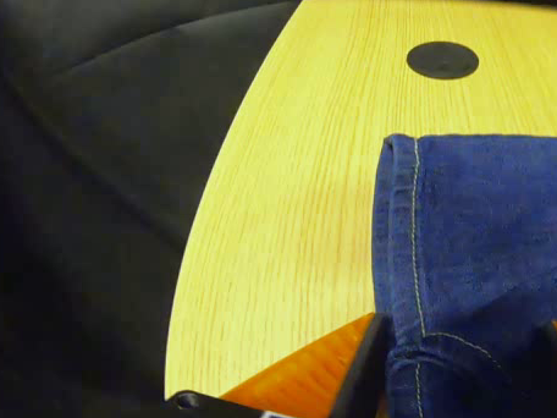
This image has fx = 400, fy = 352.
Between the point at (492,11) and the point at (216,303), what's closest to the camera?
the point at (216,303)
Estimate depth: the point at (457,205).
~0.182 m
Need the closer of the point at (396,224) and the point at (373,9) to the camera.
the point at (396,224)
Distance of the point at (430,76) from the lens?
~0.263 m
